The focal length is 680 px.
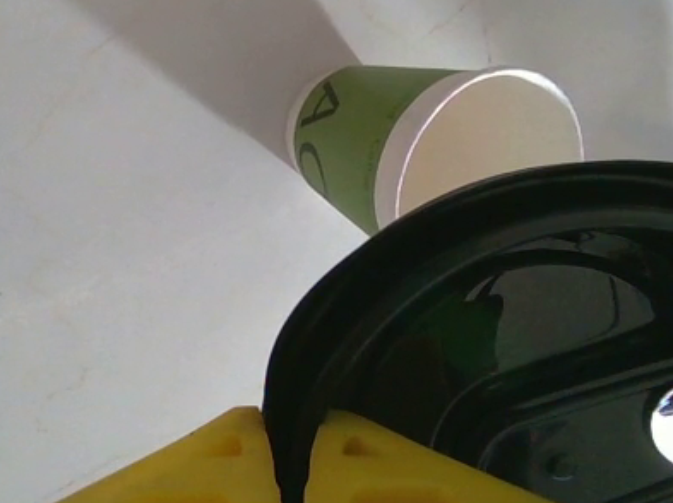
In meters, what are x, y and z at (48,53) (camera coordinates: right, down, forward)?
(-0.114, -0.078, 0.253)

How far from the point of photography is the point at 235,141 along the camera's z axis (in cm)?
30.7

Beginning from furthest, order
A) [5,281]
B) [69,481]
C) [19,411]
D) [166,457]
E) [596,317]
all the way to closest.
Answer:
1. [69,481]
2. [19,411]
3. [5,281]
4. [596,317]
5. [166,457]

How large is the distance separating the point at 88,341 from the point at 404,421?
0.236m

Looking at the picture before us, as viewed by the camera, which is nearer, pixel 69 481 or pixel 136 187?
pixel 136 187

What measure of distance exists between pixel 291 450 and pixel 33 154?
0.225m

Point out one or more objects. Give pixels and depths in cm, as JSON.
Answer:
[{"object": "cup", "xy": [420, 141], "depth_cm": 22.6}]

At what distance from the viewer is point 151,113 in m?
0.283

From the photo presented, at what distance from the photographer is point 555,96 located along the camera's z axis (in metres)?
0.247

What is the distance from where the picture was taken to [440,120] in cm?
23.3

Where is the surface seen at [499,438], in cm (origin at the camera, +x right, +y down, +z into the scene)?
(2.4, 2.7, 10.4)

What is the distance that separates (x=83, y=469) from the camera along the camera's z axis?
329 mm

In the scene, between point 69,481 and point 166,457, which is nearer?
point 166,457

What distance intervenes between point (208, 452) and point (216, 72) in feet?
0.781

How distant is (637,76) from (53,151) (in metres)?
0.353

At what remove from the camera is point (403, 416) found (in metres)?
0.106

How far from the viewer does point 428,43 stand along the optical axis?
342 mm

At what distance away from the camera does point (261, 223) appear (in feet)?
1.082
